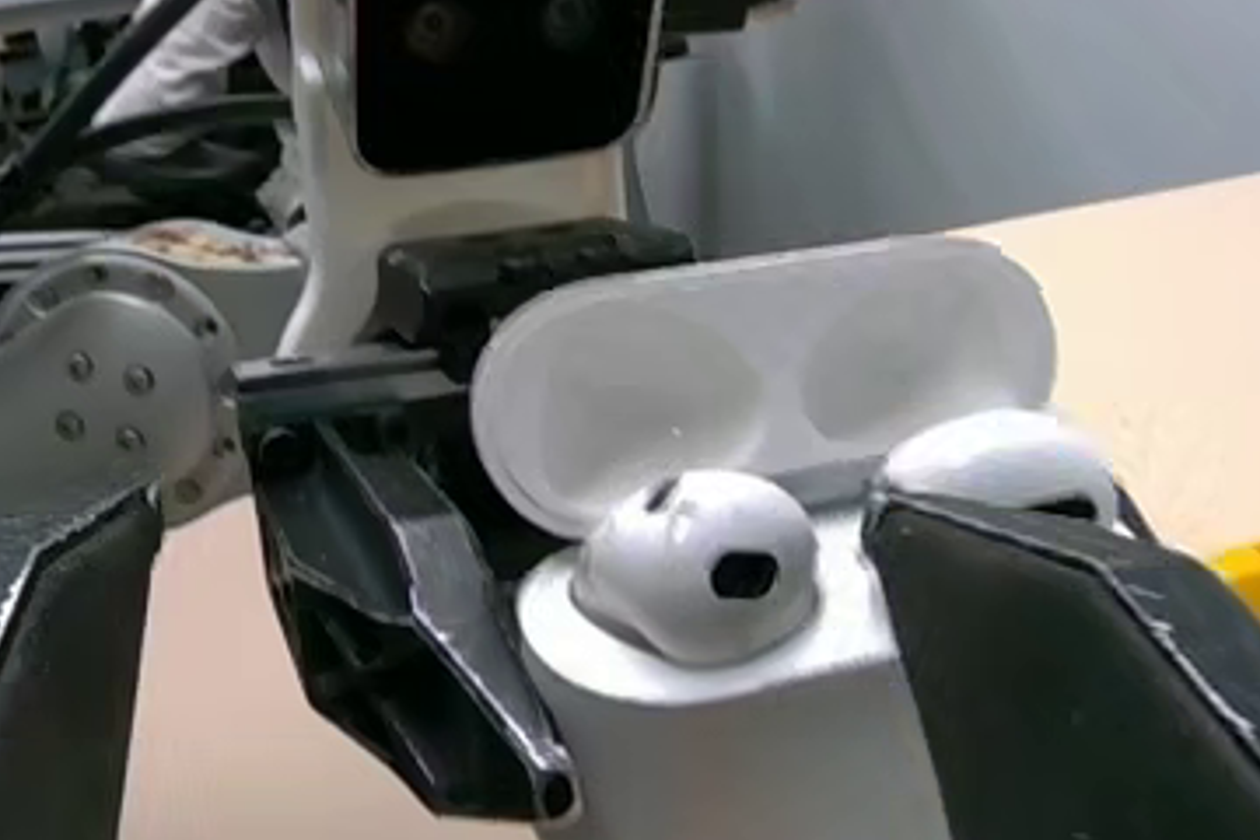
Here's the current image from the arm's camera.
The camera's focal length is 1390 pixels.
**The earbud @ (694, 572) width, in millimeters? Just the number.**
22

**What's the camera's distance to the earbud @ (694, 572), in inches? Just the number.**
4.5

